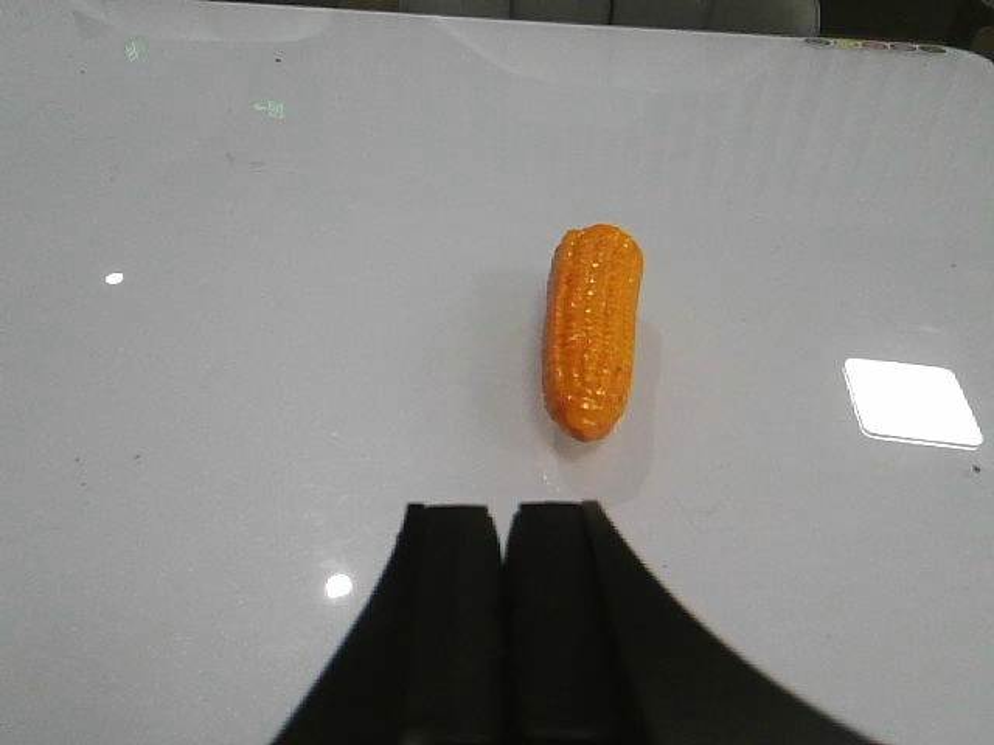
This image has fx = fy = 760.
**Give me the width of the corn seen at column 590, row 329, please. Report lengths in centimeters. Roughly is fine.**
4 centimeters

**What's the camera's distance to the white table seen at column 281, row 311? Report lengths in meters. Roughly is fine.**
0.39 meters

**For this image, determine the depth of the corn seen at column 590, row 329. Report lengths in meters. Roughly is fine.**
0.33 meters

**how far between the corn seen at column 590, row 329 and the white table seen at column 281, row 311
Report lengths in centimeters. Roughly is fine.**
16 centimeters

